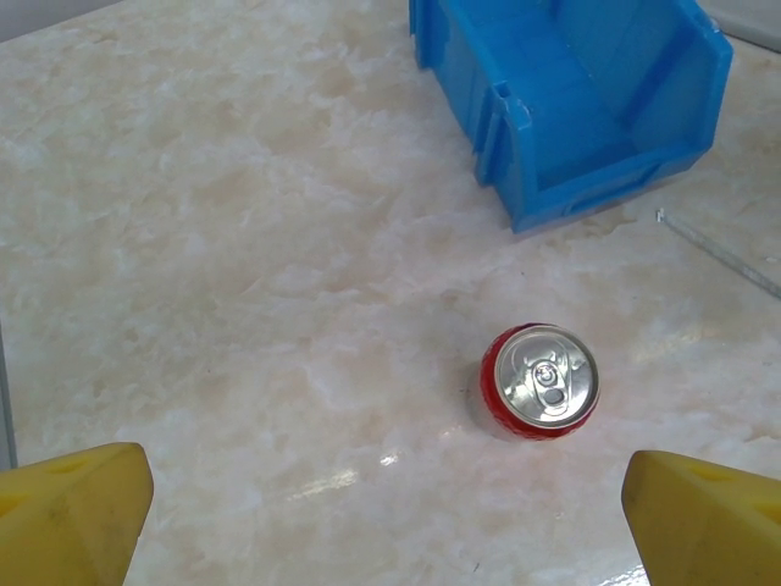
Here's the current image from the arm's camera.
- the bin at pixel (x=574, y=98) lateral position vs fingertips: Right by 6.7 inches
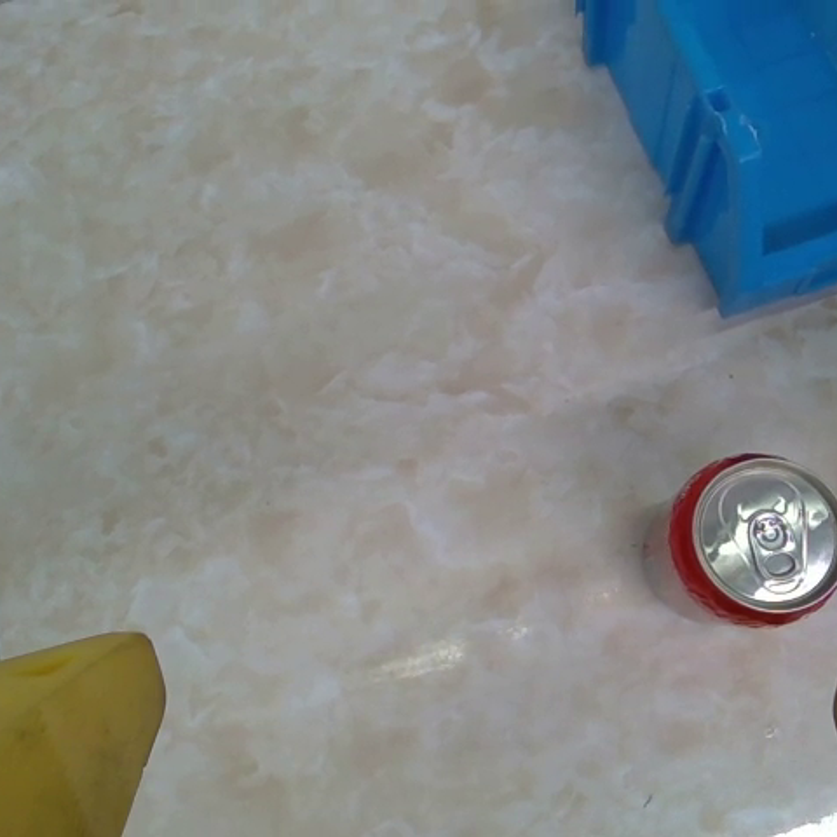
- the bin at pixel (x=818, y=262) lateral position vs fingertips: Right by 6.1 inches
